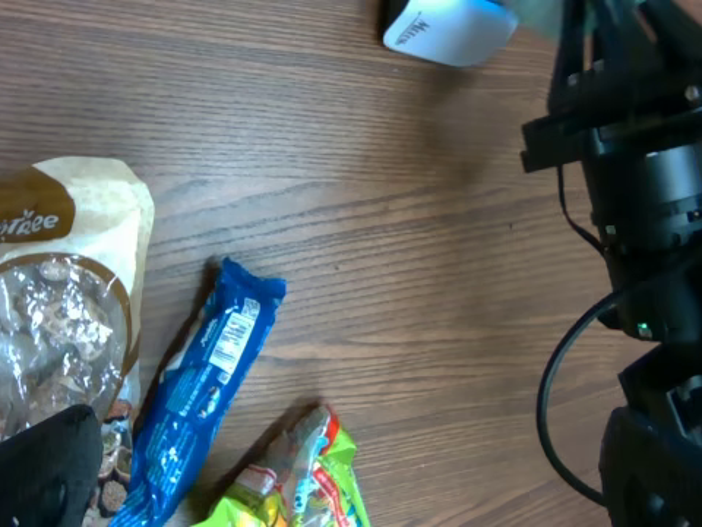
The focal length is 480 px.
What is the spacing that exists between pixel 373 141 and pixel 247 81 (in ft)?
0.339

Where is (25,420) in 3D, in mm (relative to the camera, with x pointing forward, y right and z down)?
(245, -171, 83)

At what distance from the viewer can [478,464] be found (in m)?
0.431

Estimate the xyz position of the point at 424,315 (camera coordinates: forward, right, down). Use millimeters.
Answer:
(398, 61, 43)

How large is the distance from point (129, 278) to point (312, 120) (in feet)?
0.560

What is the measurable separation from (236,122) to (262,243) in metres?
0.086

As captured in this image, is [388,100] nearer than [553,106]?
No

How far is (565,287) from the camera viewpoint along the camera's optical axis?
46.1 centimetres

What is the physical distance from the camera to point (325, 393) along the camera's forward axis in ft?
1.199

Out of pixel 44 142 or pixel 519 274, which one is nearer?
pixel 44 142

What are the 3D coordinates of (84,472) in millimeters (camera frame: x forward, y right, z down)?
(81, -47, 36)

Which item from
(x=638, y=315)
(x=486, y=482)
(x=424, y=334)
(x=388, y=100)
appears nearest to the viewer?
(x=638, y=315)

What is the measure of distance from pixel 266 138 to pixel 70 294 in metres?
0.163

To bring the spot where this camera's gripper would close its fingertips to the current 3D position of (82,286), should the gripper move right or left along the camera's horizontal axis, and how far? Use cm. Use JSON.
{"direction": "left", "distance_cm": 14.3}

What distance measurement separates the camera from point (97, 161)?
0.261 metres

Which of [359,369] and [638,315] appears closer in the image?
[638,315]

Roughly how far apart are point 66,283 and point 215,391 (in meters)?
0.106

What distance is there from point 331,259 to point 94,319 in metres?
0.166

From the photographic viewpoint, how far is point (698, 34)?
229 mm

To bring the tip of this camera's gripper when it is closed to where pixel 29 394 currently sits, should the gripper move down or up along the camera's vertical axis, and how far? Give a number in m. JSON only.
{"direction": "down", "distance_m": 0.035}

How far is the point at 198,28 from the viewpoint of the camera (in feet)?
1.027

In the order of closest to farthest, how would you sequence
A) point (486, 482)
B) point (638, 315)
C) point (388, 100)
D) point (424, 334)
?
1. point (638, 315)
2. point (388, 100)
3. point (424, 334)
4. point (486, 482)

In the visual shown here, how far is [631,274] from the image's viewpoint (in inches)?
10.01

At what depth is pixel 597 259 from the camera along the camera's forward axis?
476 millimetres

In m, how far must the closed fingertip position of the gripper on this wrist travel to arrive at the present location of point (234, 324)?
0.209

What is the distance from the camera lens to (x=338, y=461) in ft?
1.099

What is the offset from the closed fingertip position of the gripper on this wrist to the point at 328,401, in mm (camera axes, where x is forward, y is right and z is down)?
(272, -16, 73)
